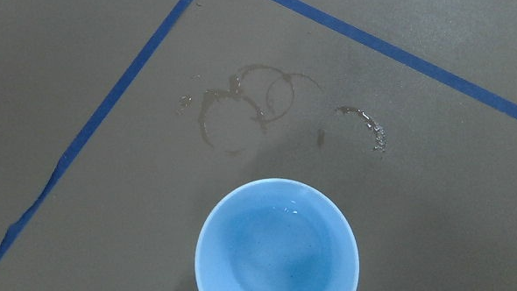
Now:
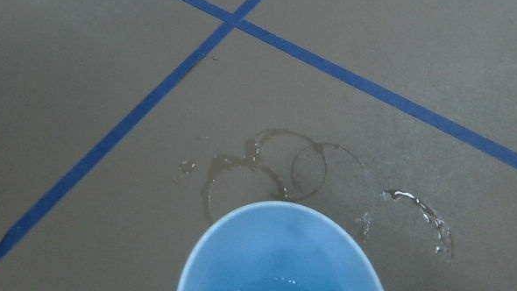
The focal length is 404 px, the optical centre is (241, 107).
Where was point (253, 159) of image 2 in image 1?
[236, 91]
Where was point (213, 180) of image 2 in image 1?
[206, 110]
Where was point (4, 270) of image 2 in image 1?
[63, 187]
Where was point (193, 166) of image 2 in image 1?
[189, 100]
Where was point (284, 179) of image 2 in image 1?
[261, 105]
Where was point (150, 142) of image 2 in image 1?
[154, 83]
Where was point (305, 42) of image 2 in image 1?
out of view
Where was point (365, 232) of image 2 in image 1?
[322, 140]
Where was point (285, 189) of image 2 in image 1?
[261, 113]
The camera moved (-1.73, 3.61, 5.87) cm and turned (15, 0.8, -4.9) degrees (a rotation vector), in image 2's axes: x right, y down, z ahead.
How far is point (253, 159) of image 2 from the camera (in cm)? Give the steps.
Same point in image 1: (236, 91)
Lens distortion: small
Corrected for the turn = (236, 91) rotated by (-15, -0.8, 4.9) degrees = (227, 198)
Parallax in y = 198 - 159 = 39 px
Pixels from centre = 198 - 107 = 91 px
Depth = (focal length * move down - pixels from centre * move ahead) / parallax = (404 * 3.61 - 91 * 5.87) / 39 = (1458.44 - 534.17) / 39 = 924.27 / 39 = 23.7 cm
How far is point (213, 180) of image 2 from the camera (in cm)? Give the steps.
Same point in image 1: (206, 110)
Lens distortion: small
Corrected for the turn = (206, 110) rotated by (-15, -0.8, 4.9) degrees = (194, 215)
Parallax in y = 215 - 180 = 35 px
Pixels from centre = 215 - 107 = 108 px
Depth = (focal length * move down - pixels from centre * move ahead) / parallax = (404 * 3.61 - 108 * 5.87) / 35 = (1458.44 - 633.96) / 35 = 824.48 / 35 = 23.6 cm
